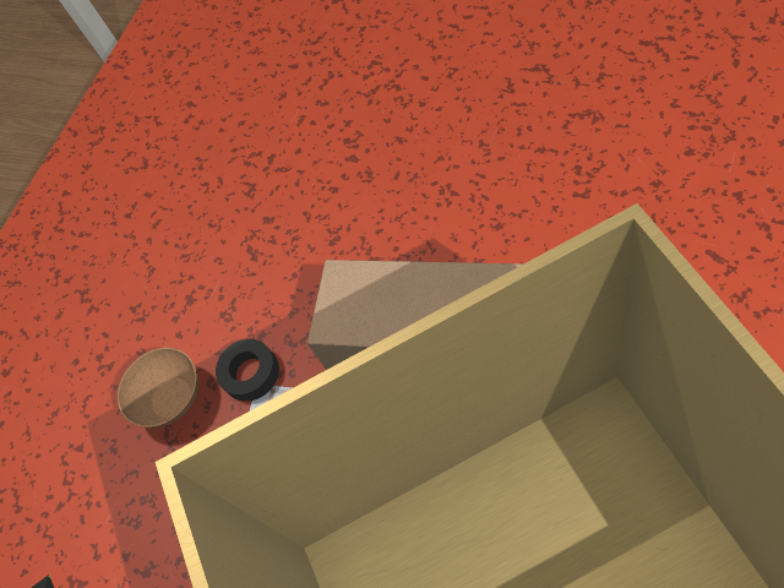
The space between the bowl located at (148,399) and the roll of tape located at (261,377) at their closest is 0.7 inches.
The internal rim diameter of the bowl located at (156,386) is 3.2 inches.
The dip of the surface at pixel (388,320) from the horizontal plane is 0°.
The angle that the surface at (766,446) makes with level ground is 90°.
